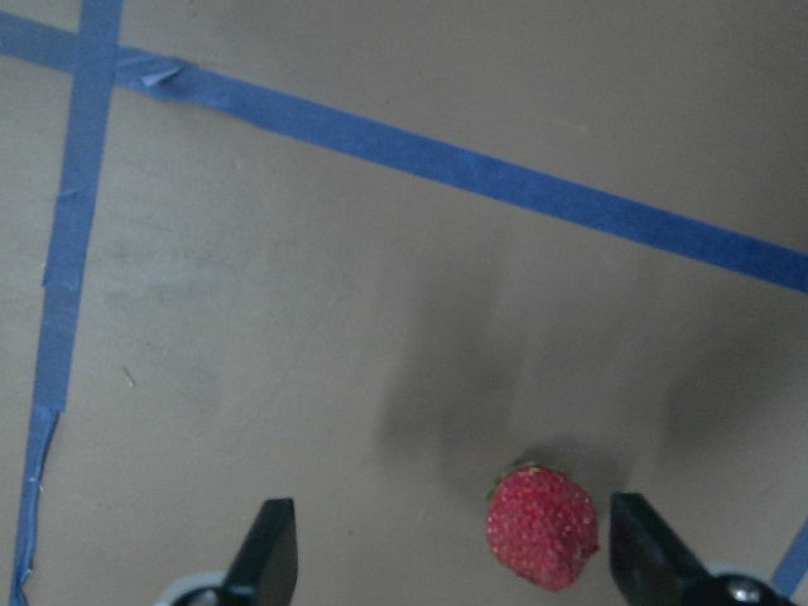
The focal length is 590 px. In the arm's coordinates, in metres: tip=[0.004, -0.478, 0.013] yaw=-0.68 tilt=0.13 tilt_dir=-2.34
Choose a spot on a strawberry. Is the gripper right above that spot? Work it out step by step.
Strawberry: at (543, 518)
Spot straight below the gripper: (446, 478)
Gap right in the image ≈ 0.024 m
Gap up in the image ≈ 0.002 m
Image right, in the arm's axes = (cos(yaw), sin(yaw)) = (cos(-0.68), sin(-0.68)) = (0.778, -0.629)
Image up, in the arm's axes = (-sin(yaw), cos(yaw)) = (0.629, 0.778)
Move = gap right · image right + gap up · image up = 0.024 · (0.778, -0.629) + 0.002 · (0.629, 0.778) = (0.020, -0.014) m
New position = tip + move = (0.004, -0.478) + (0.020, -0.014) = (0.024, -0.492) m
Distance to move = √(0.020² + (-0.014)²) = 0.024 m
Lined up (within 0.02 m)? 0.024 ≥ 0.02, so no
